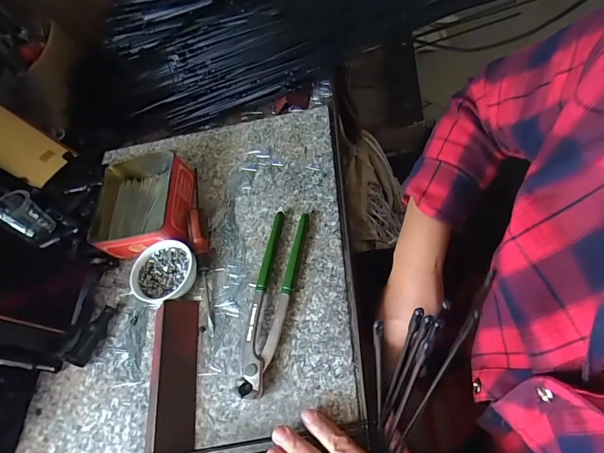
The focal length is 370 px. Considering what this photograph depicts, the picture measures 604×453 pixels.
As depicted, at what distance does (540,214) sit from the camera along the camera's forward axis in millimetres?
238

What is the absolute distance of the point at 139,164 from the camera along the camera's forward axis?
512mm

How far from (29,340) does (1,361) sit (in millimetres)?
39

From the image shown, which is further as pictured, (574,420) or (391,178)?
(391,178)

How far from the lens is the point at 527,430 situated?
0.266m

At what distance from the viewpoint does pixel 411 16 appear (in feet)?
1.558

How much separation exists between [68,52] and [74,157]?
0.710ft

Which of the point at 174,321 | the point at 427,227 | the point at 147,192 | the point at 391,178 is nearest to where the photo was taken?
the point at 427,227

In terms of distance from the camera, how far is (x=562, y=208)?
0.757 feet

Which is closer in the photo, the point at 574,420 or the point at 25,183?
the point at 574,420

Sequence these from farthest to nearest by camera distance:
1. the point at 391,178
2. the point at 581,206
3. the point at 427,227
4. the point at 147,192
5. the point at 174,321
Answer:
the point at 391,178
the point at 147,192
the point at 174,321
the point at 427,227
the point at 581,206

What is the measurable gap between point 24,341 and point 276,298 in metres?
0.270

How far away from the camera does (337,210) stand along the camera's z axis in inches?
17.06

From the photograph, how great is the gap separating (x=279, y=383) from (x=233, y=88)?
429 mm

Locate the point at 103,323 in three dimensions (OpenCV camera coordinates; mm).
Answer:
(-220, 108, 434)

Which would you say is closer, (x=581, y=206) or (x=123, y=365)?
(x=581, y=206)

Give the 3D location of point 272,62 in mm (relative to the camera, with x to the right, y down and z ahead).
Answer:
(-41, -241, 549)

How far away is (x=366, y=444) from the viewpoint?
0.312 m

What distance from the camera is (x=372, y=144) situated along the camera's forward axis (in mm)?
924

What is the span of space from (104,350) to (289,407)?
0.741 feet

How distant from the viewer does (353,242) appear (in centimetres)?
96.5

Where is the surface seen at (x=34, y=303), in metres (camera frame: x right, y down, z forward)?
(-0.306, 0.088, 0.455)

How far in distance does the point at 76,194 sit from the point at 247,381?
35.1cm
